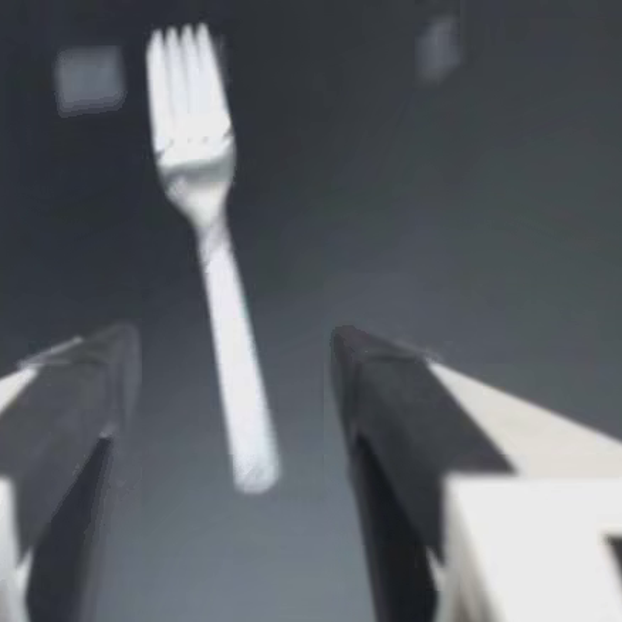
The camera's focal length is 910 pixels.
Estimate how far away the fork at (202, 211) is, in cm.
37.0
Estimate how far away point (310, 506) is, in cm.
39.4
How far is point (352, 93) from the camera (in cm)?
35.5
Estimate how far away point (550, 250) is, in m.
0.379
